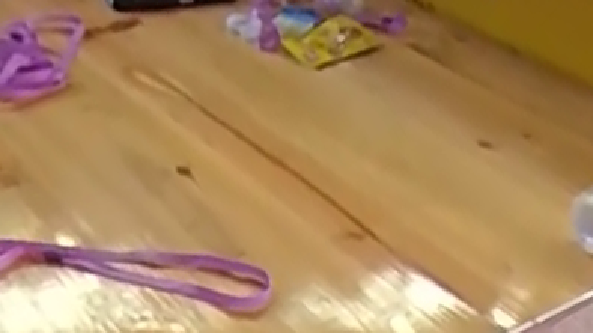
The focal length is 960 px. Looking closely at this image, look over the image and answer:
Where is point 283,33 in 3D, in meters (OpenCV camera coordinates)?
(-0.013, -0.144, 1.058)

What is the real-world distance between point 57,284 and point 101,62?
0.321m

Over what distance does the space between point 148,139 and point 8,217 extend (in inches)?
5.70

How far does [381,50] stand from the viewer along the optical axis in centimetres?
105.5

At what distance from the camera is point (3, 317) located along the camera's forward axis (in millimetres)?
700

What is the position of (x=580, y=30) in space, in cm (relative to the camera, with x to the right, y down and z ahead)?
(34.0, -16.3, 113.9)

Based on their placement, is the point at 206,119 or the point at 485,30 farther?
the point at 485,30

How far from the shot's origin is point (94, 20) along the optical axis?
3.642 feet

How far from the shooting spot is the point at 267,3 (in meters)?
1.112

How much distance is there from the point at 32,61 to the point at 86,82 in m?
0.094

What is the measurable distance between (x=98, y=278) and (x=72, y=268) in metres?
0.024

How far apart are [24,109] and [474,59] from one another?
0.482m

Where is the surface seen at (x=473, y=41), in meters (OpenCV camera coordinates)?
(0.206, -0.145, 1.112)

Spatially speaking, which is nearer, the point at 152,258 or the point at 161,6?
the point at 152,258

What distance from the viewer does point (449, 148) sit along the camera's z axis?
897mm

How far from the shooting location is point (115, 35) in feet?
3.509

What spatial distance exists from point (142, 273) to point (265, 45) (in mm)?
385

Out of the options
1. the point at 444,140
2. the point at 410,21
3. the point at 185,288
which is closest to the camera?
the point at 185,288

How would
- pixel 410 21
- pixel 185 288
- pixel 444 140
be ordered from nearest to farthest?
1. pixel 185 288
2. pixel 444 140
3. pixel 410 21

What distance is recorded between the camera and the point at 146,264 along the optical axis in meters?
0.742

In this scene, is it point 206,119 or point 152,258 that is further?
point 206,119

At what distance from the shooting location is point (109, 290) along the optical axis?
2.336 feet

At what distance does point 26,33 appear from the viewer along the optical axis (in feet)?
3.493
